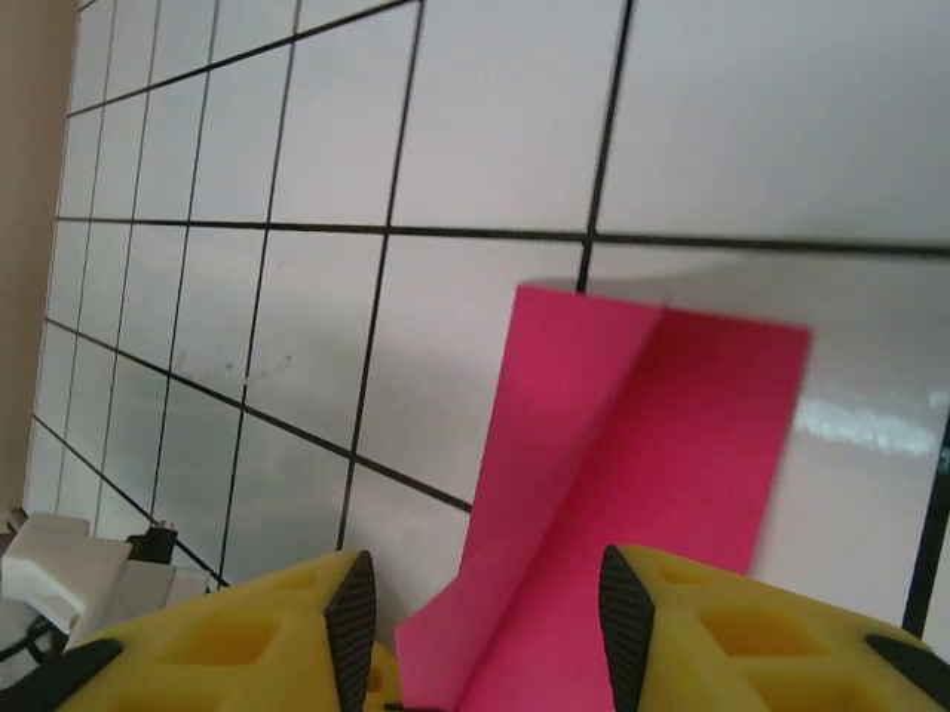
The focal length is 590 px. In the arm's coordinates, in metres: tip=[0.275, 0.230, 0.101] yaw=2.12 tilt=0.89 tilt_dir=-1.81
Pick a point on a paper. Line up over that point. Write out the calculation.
Paper: pixel (641, 419)
Where the gripper would land: (703, 513)
Error right in the picture ≈ -0.017 m
Error up in the picture ≈ 0.027 m
Picture right, in the arm's axes = (cos(yaw), sin(yaw)) = (cos(2.12), sin(2.12)) = (-0.522, 0.853)
Picture up, in the arm's axes = (-sin(yaw), cos(yaw)) = (-0.853, -0.522)
Move = error right × picture right + error up × picture up = -0.017 × (-0.522, 0.853) + 0.027 × (-0.853, -0.522) = (-0.014, -0.029) m
Goal = tip + move = (0.275, 0.230) + (-0.014, -0.029) = (0.261, 0.201) m
Distance to move = √((-0.014)² + (-0.029)²) = 0.032 m
Lined up to begin with (within 0.02 m)? 0.032 ≥ 0.02, so no
